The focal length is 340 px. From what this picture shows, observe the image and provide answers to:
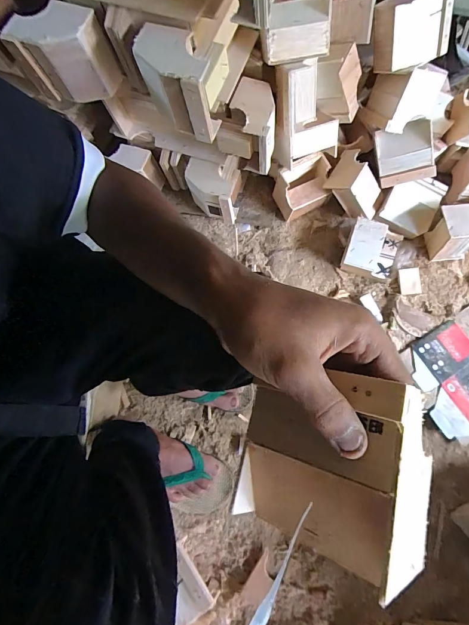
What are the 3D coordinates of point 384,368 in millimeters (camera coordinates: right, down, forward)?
(87, 31, 194)

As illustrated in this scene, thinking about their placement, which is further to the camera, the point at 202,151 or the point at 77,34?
the point at 202,151

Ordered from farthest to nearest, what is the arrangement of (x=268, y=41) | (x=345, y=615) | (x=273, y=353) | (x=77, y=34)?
1. (x=345, y=615)
2. (x=268, y=41)
3. (x=77, y=34)
4. (x=273, y=353)

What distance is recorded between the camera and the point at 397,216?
677mm

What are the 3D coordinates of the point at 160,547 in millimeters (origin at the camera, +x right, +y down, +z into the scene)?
(-78, 250, 381)

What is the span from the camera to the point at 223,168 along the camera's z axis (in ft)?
2.136

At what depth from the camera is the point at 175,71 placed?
1.278ft

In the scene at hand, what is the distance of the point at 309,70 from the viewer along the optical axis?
1.679 ft

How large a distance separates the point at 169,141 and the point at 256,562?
79.2cm

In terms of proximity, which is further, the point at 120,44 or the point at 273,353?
the point at 120,44

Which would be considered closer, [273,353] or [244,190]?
[273,353]

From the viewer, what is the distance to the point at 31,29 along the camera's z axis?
1.433ft

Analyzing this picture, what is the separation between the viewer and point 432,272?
704 mm

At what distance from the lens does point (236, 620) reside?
2.019 ft

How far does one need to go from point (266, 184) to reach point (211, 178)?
0.496 ft

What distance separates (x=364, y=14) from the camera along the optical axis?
0.534m

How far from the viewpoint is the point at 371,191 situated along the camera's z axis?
659mm

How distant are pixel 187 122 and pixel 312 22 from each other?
0.821ft

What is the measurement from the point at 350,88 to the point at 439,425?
65.0cm

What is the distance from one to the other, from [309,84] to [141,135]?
1.093ft

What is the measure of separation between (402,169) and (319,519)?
65.5 cm

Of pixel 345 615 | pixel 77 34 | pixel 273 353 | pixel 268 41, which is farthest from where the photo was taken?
pixel 345 615

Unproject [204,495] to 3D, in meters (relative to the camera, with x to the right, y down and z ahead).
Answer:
(-0.053, 0.330, 0.639)
